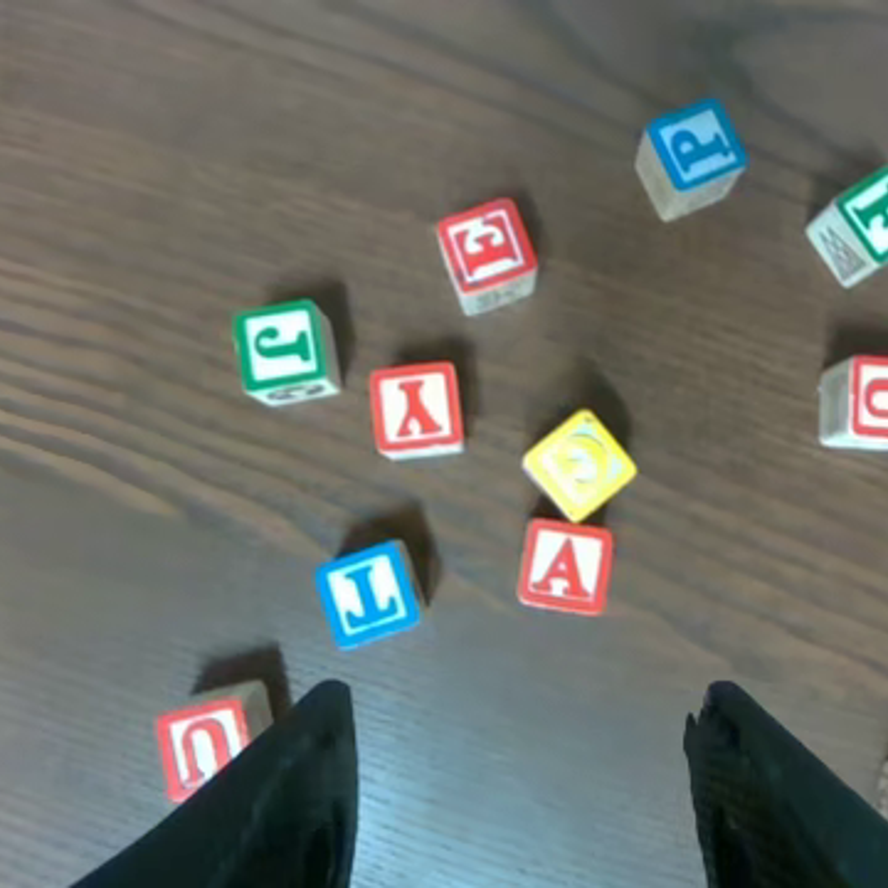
1. Moving your eyes upward from the bottom of the picture, which do you hit first: the yellow cube at 580,469 or the red-lettered cube at 482,238?
Options: the yellow cube | the red-lettered cube
the yellow cube
2. If you swept your eyes down from the top edge of the picture, which of the red-lettered cube at 482,238 or the yellow cube at 580,469 would you come to first?
Options: the yellow cube | the red-lettered cube
the red-lettered cube
3. To slide the yellow cube at 580,469 away from the centre of the photo, which side of it should I push, left or right?
Options: left | right
left
4. Laying a cloth over one half of the frame, left or right, which half leaves the yellow cube at 580,469 covered?
Options: left | right
right
